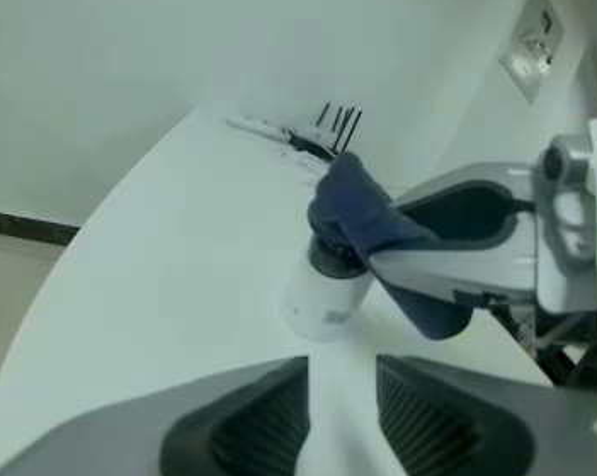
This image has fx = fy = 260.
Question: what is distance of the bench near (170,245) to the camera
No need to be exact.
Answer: 0.26 m

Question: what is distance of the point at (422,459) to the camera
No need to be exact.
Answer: 0.07 m

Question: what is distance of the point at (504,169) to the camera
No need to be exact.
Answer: 0.13 m

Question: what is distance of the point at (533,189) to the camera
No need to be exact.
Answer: 0.11 m

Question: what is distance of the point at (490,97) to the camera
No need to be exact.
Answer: 0.95 m

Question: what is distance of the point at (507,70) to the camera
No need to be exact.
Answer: 0.87 m

